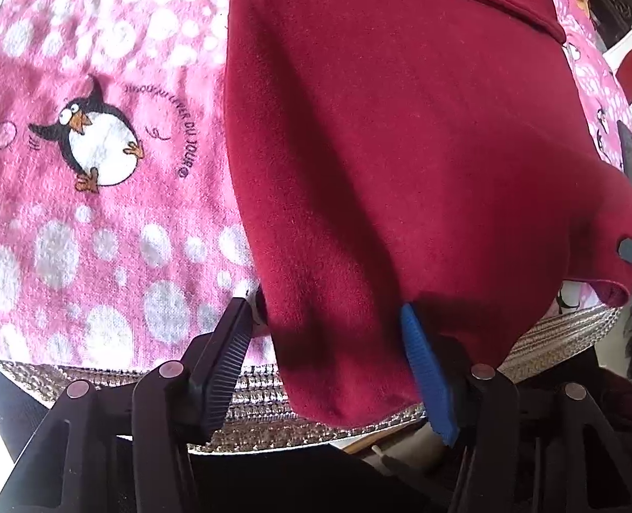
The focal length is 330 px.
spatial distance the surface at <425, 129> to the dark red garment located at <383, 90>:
0.030 meters
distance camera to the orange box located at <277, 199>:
not in the image
